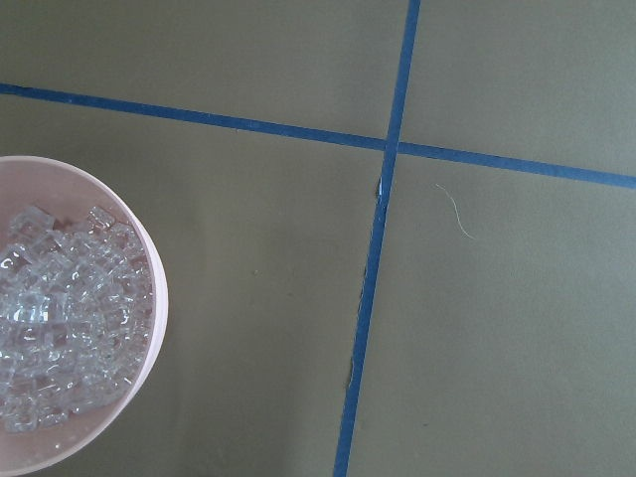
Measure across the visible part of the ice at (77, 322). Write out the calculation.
True size: about 14.3 cm
Edges: (77, 223), (77, 413)
Size in pixels = 413 - 223 = 190 px
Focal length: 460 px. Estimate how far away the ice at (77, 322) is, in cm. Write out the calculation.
Depth = focal length * true size / size in pixels = 460 * 14.3 / 190 = 34.6 cm
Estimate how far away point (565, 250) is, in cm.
37.8
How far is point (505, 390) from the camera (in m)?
0.364
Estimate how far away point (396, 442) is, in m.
0.361
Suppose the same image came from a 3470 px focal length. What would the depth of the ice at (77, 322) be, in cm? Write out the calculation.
Depth = focal length * true size / size in pixels = 3470 * 14.3 / 190 = 261.2 cm
